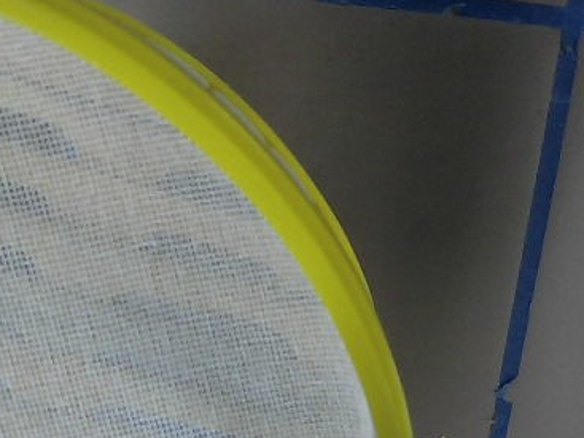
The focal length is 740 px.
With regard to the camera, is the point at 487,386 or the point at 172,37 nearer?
the point at 172,37

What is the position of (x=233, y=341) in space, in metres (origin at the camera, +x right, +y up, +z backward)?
(-0.013, -0.028, -0.167)

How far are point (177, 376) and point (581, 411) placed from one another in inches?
11.88

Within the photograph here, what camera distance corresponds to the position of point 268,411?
166 millimetres

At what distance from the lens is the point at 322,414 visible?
158 millimetres

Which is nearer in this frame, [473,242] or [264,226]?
[264,226]

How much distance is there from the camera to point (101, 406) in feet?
0.59

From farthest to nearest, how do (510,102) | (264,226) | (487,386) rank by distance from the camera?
(487,386) → (510,102) → (264,226)

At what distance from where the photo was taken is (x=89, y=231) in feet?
0.56

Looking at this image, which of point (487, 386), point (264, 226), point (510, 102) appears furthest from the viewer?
point (487, 386)

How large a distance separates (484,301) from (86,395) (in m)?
0.26

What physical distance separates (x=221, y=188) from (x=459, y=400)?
29.0 cm

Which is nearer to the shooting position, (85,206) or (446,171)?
(85,206)

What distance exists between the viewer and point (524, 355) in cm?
39.4

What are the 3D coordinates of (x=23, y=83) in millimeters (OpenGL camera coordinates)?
(-56, 28, -160)

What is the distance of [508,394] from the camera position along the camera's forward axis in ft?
1.31

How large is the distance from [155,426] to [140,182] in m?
0.06

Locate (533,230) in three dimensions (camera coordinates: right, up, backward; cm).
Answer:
(12.6, -0.6, -37.8)

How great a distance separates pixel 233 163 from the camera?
0.11 metres

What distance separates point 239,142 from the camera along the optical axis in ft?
0.35

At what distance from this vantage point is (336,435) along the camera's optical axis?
0.512 ft

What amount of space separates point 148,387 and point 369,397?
75 millimetres

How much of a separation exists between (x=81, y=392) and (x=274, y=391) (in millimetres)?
48
